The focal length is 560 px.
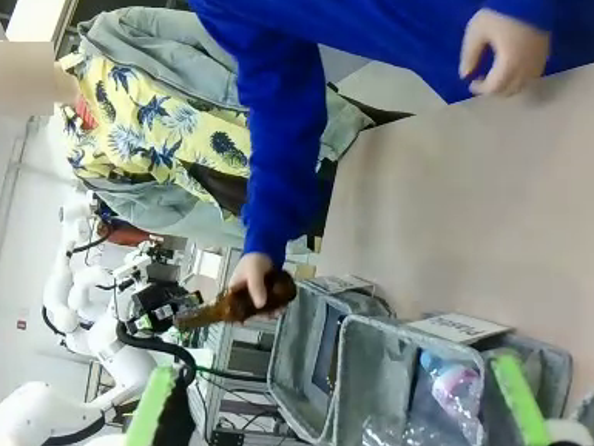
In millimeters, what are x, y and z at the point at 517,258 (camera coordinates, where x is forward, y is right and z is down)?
(594, 248, 41)

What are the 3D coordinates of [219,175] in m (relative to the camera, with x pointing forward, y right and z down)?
(1.222, -0.171, -0.105)

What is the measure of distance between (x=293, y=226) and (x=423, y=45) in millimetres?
376

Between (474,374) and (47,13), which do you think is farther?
(47,13)

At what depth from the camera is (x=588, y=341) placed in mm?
472

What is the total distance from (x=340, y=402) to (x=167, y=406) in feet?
2.036

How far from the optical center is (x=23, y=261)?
211.72 inches

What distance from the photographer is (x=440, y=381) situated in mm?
593

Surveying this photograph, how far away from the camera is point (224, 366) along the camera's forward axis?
2.377 meters

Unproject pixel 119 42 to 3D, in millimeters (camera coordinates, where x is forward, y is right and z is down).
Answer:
(1144, -394, -395)

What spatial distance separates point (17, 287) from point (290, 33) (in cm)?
552.9

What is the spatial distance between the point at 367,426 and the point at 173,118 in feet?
2.398

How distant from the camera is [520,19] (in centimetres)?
49.1

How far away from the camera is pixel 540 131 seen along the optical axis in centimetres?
59.9

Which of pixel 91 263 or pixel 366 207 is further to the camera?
pixel 91 263

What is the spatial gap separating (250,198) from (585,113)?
55.4 centimetres

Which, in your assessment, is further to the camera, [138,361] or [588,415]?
[138,361]

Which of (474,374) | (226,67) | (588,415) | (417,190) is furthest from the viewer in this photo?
(226,67)

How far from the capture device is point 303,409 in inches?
37.09

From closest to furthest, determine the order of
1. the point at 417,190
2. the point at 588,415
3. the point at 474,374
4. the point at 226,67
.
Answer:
1. the point at 588,415
2. the point at 474,374
3. the point at 417,190
4. the point at 226,67

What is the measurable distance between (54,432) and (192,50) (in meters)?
0.811

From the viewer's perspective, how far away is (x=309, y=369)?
104.9 centimetres

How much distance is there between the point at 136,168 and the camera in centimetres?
122.5
